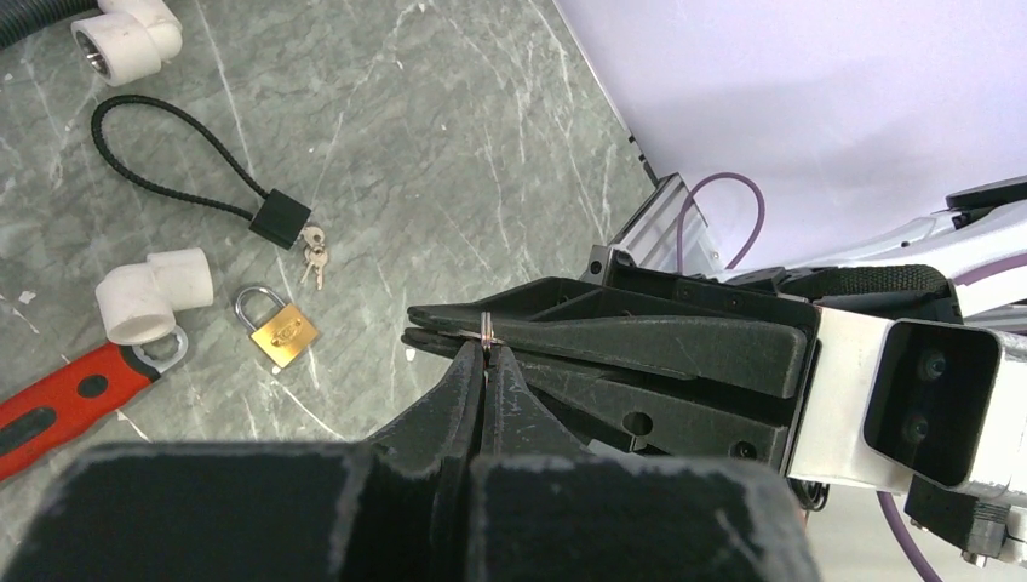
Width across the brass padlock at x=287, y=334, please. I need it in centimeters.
3.4

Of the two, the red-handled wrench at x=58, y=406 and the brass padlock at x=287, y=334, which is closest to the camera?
red-handled wrench

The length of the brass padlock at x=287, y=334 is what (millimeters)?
58

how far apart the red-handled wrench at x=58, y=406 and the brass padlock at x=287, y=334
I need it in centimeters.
12.9

